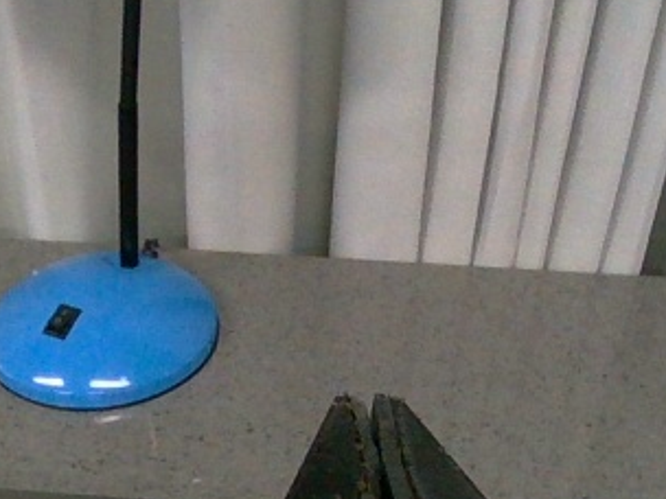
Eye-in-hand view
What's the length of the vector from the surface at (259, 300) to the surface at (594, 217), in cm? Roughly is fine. 23 cm
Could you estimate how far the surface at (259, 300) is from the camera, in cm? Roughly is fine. 56 cm
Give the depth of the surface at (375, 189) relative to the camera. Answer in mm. 580 mm
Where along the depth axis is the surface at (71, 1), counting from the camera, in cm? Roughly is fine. 53 cm
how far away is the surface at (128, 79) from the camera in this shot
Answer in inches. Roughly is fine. 19 in
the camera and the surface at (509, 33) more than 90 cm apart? No
